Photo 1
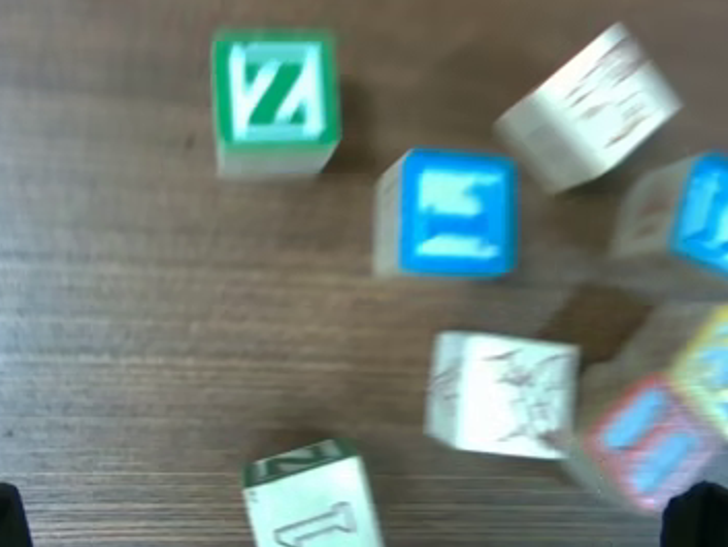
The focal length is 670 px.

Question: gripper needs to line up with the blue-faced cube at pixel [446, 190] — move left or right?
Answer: Right

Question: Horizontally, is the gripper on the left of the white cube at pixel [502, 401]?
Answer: Yes

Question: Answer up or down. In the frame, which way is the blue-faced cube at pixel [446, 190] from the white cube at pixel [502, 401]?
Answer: Up

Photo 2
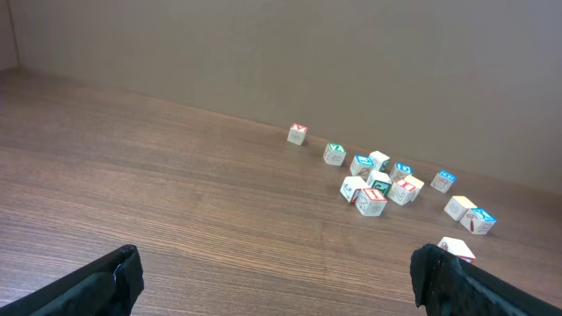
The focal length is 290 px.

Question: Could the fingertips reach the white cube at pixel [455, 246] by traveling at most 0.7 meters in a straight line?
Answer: Yes

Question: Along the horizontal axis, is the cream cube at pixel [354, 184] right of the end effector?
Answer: Yes

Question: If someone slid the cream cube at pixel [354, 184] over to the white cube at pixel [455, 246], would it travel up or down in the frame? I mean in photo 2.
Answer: Down

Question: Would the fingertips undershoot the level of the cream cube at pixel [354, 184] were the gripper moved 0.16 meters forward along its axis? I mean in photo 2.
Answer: Yes

